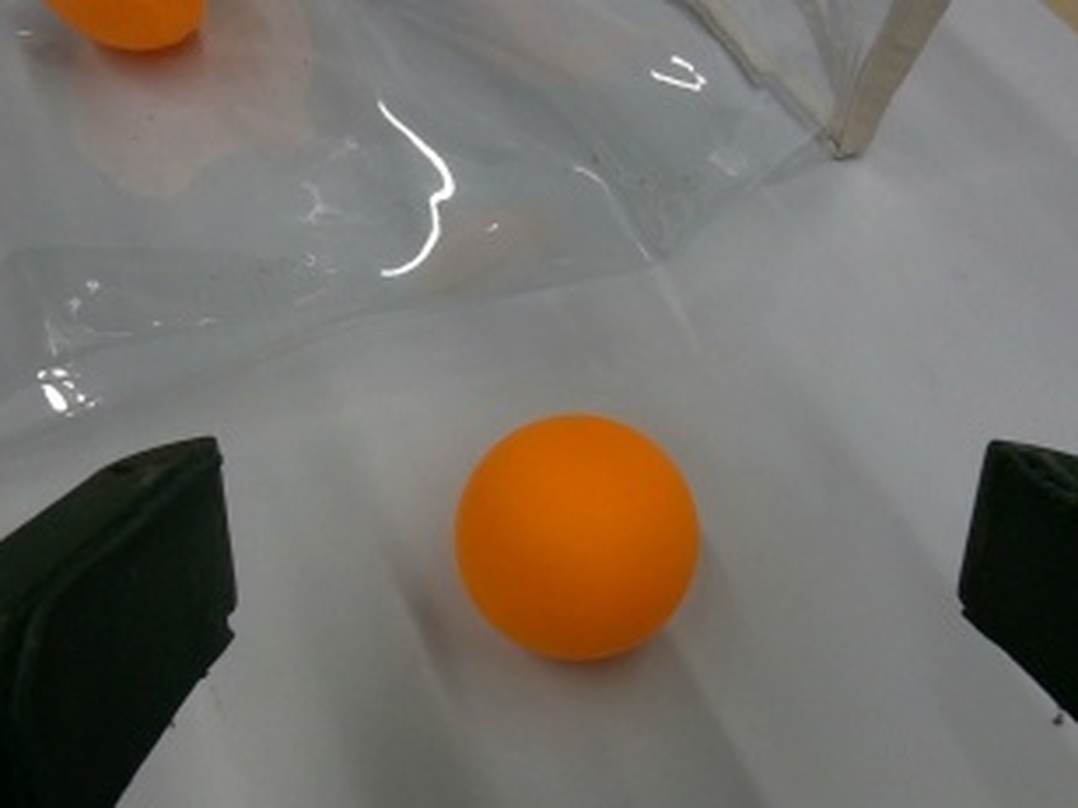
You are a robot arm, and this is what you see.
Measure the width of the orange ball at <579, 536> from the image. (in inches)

1.5

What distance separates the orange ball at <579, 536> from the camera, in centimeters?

11.2

